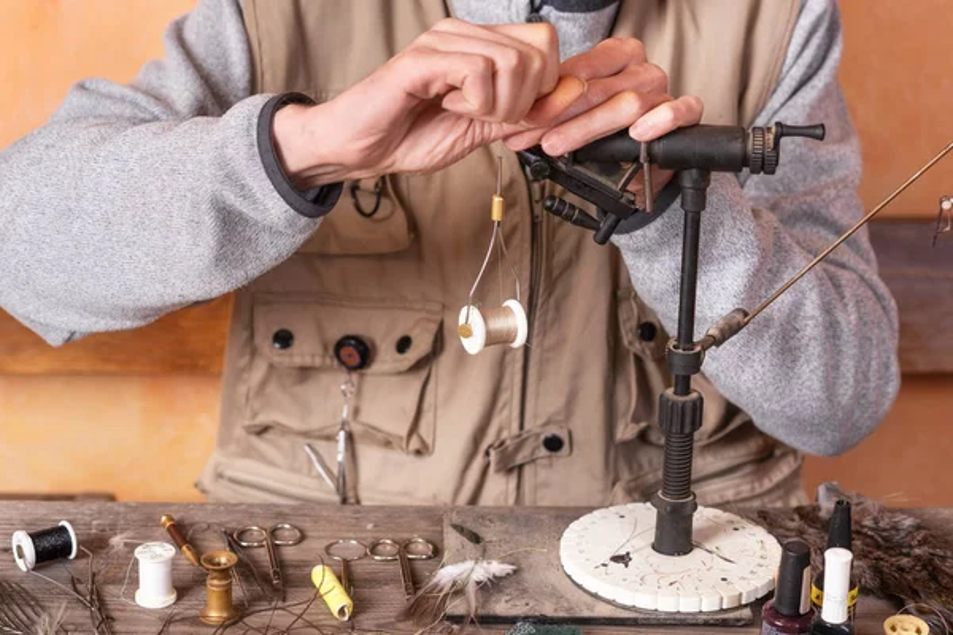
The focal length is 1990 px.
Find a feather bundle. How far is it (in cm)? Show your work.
Pixel: (453, 588)
Edges: (399, 618), (504, 562)
Apparent size = √((504 - 399)² + (618 - 562)²) = 119 px
Physical size ≈ 6.1 cm
Distance = focal length · physical size / apparent size = 1990 · 6.1 / 119 = 102.0 cm
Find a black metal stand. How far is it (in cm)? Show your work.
Pixel: (680, 392)
Edges: (671, 554), (696, 170)
Apparent size = √((696 - 671)² + (554 - 170)²) = 385 px
Physical size ≈ 19.7 cm
Distance = focal length · physical size / apparent size = 1990 · 19.7 / 385 = 101.8 cm
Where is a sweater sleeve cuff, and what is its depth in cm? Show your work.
Pixel: (277, 173)
Edges: (266, 103), (315, 216)
Apparent size = √((315 - 266)² + (216 - 103)²) = 123 px
Physical size ≈ 6.8 cm
Distance = focal length · physical size / apparent size = 1990 · 6.8 / 123 = 110.0 cm
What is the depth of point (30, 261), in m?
1.184
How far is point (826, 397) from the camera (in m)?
1.223
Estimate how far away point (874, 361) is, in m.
1.254
